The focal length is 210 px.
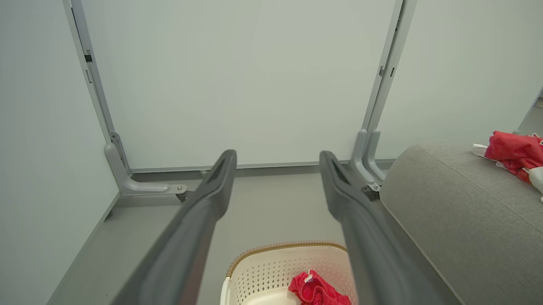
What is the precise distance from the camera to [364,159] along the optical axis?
947 mm

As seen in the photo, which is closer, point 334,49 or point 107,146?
point 107,146

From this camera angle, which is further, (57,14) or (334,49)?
(334,49)

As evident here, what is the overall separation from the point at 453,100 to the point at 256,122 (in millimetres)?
878

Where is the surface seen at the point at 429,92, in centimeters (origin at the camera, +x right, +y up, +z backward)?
(66.4, 22.6, -85.4)

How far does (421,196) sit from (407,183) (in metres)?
0.054

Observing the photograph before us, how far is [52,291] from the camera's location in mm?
389

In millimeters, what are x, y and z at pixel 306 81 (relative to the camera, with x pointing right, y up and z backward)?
(128, 233, -748)

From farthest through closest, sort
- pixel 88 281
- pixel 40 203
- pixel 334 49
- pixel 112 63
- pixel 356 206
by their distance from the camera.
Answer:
pixel 334 49, pixel 112 63, pixel 88 281, pixel 40 203, pixel 356 206

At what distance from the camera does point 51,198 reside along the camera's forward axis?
1.340 feet

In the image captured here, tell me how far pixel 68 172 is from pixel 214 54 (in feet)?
1.620

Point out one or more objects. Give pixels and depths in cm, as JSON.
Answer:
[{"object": "garment", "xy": [316, 289], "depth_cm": 45.9}, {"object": "seat", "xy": [467, 220], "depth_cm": 41.0}, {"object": "basket", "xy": [272, 267], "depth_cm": 48.3}]

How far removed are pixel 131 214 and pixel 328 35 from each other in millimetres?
905

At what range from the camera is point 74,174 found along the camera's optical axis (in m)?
0.477

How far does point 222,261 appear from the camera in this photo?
581 mm

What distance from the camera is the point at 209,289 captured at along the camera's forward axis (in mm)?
514

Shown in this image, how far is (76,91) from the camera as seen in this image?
1.578ft

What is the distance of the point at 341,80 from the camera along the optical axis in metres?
0.770
